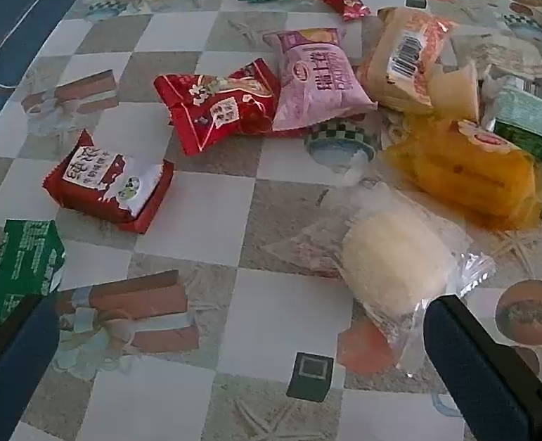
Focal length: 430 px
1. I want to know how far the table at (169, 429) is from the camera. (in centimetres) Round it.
20 centimetres.
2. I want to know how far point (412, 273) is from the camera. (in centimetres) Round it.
20 centimetres.
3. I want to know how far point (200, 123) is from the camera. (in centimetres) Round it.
26 centimetres.
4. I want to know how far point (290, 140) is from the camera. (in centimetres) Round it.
29 centimetres.
